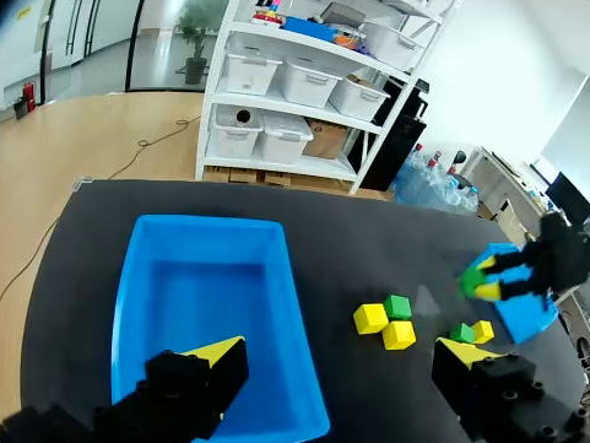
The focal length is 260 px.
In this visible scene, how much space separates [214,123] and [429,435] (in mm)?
1502

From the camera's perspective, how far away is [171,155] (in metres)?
1.580

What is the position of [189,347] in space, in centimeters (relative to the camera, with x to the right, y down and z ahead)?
(-11.7, 12.8, 23.5)

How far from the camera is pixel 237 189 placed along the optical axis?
1.439 feet

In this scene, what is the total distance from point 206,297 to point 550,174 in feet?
13.066

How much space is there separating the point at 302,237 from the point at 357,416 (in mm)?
267

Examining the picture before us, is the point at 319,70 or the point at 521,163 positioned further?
the point at 521,163

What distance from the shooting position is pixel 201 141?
1.389 meters

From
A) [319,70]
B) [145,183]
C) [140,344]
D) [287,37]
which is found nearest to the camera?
[140,344]

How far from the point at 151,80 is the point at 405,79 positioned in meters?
2.378

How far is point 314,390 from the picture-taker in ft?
0.583

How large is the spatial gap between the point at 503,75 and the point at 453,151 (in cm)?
107.3

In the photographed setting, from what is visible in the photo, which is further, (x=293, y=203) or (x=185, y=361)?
(x=293, y=203)

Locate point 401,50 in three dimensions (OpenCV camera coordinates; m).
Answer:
(0.554, -1.010, 1.164)

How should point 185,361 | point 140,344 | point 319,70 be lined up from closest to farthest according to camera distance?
point 185,361, point 140,344, point 319,70

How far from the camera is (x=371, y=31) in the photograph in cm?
120.8

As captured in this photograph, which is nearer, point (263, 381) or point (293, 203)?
point (263, 381)

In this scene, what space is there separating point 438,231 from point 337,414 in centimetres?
47.7

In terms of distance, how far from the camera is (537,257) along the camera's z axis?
0.736ft

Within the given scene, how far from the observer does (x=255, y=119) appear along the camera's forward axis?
1.418 metres

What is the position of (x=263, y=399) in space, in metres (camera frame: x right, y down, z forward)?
(-0.040, 0.177, 0.216)

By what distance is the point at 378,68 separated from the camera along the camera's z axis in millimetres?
1218

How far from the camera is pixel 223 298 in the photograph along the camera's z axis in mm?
289
